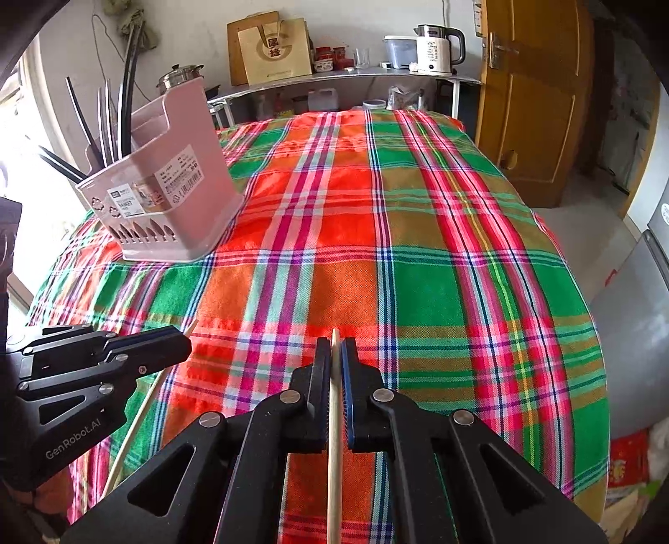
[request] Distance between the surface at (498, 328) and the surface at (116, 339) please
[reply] Roughly 22.3 centimeters
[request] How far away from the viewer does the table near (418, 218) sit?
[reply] Roughly 19.3 centimeters
